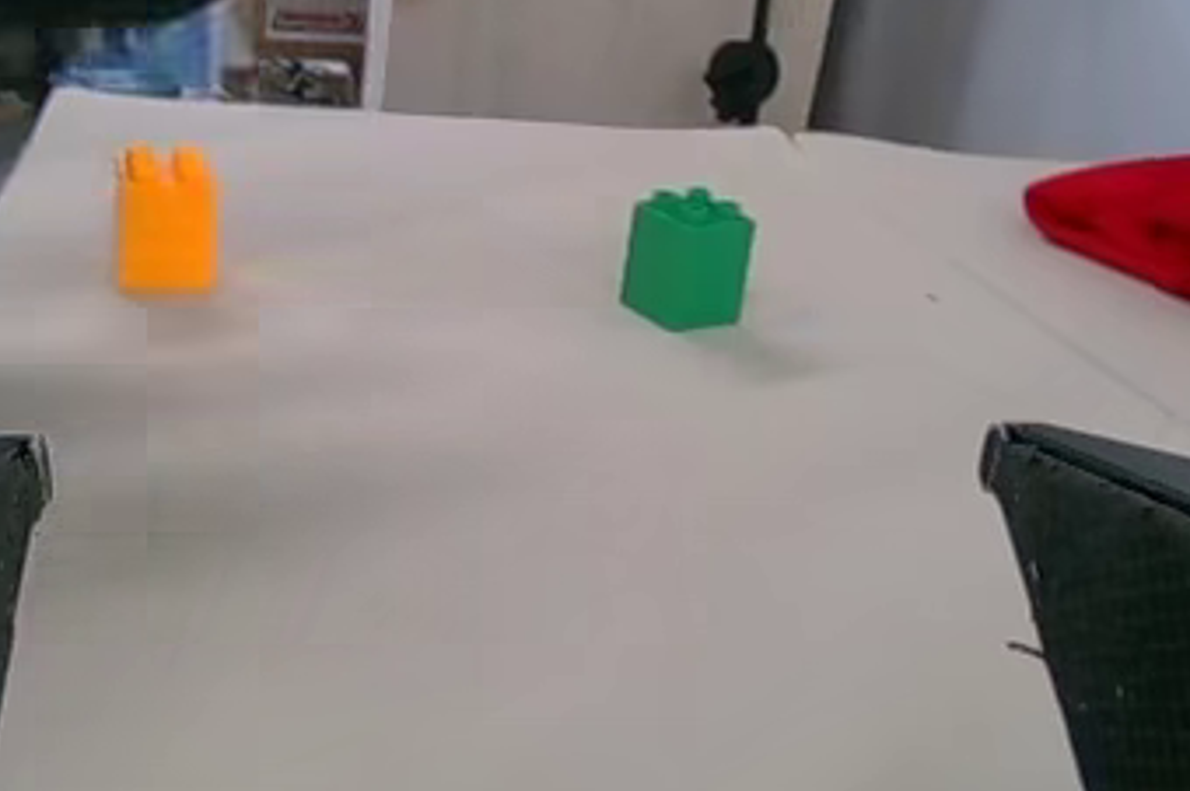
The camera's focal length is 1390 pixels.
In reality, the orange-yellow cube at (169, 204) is three centimetres wide.
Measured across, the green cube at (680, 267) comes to four centimetres.
